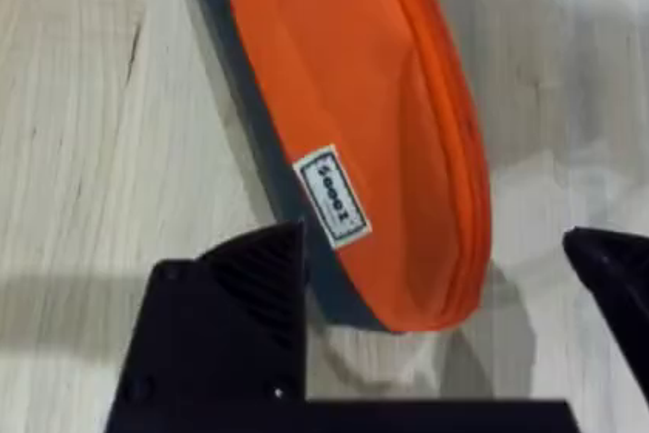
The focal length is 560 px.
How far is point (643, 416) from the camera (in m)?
0.279
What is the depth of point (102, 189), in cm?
24.3
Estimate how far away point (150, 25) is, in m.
0.267
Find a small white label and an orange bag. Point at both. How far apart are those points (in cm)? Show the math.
Small white label: at (325, 180), depth ~ 21.8 cm
Orange bag: at (339, 56), depth ~ 20.6 cm
Offset across the image ~ 4.5 cm
Depth offset = 21.8 - 20.6 = 1.2 cm
Distance = sqrt(offset across the image**2 + depth offset**2) = sqrt(4.5**2 + 1.2**2) = 4.7 cm
